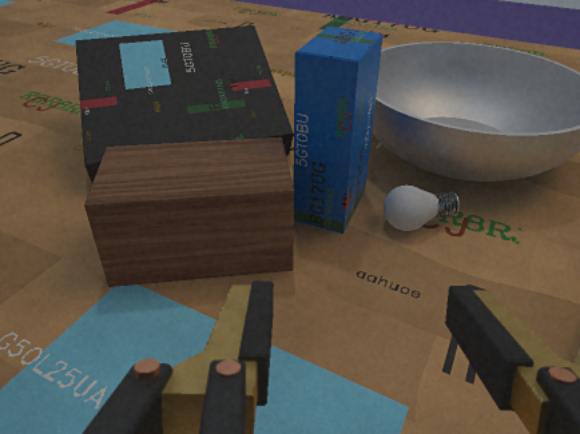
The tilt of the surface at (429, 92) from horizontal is 45°.
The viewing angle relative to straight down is 51°.
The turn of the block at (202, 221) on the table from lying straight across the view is 7°.
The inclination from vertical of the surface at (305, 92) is 0°.
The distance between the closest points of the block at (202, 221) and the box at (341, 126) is 0.006m.
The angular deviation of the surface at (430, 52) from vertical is 4°.
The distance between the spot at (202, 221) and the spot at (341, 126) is 0.085m.
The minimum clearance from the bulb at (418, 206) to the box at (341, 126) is 0.018m.
